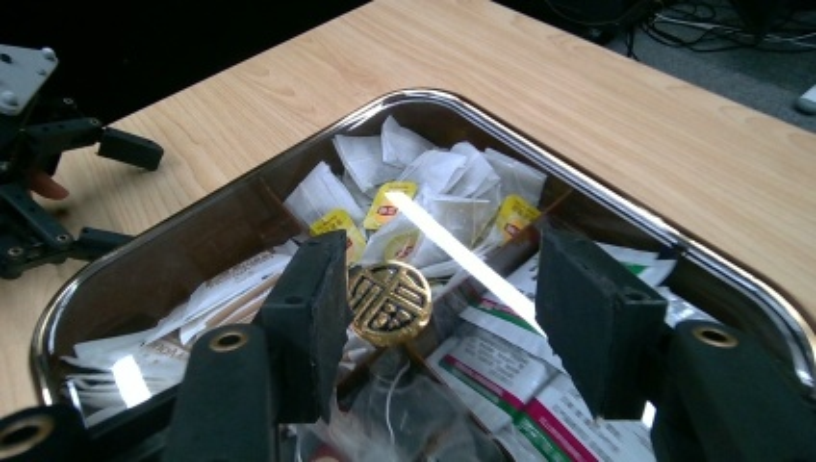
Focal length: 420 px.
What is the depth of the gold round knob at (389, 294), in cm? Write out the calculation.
Physical size ≈ 3.2 cm
Opposite edges: (384, 262), (397, 342)
Size in pixels = √((397 − 384)² + (342 − 262)²) = 81 px
Depth = focal length × physical size ÷ size in pixels = 420 × 3.2 ÷ 81 = 16.6 cm
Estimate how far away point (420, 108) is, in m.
0.271
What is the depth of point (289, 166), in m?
0.243
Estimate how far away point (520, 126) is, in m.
0.334
